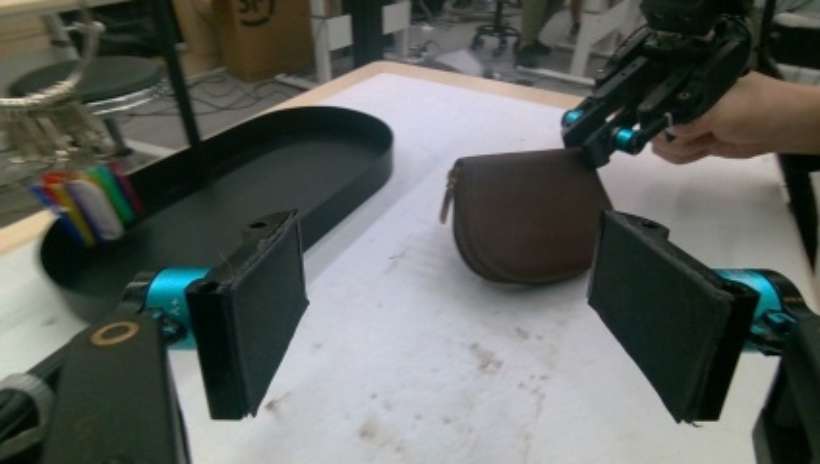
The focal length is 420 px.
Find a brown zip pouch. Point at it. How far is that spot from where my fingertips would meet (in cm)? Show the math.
Where the fingertips would meet: at (446, 259), depth ≈ 11.4 cm
Brown zip pouch: at (528, 198), depth ≈ 27.1 cm
Forward = object depth − fingertip depth = 27.1 − 11.4 = 15.7 cm
Right of the fingertips ≈ 6.7 cm
Down from the fingertips ≈ -2.9 cm
Distance = √(forward² + right² + down²) = √(15.7² + 6.7² + (-2.9)²) = 17.3 cm
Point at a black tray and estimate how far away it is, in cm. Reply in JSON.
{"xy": [302, 159], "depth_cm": 41.7}
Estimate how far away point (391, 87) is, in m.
0.590
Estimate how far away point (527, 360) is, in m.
0.237
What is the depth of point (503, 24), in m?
3.097
